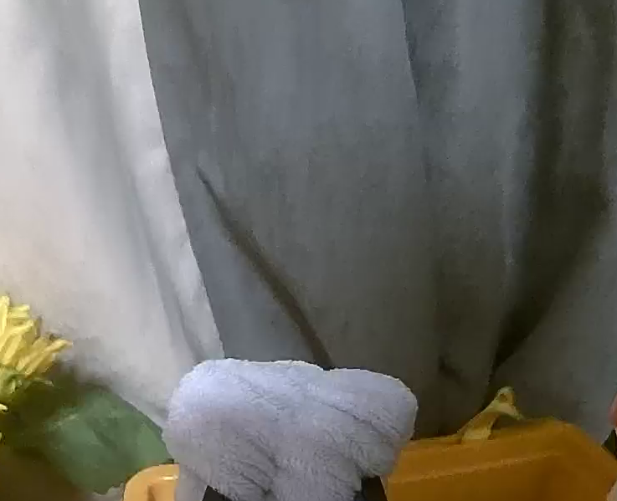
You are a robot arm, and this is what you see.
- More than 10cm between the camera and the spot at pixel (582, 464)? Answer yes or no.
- yes
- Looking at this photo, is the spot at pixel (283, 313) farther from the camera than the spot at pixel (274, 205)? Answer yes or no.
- yes
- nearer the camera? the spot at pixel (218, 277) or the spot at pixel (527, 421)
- the spot at pixel (527, 421)
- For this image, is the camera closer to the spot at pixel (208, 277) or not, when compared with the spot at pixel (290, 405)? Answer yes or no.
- no
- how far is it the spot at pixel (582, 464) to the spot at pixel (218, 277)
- 28cm
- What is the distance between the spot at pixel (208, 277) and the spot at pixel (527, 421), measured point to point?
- 24cm
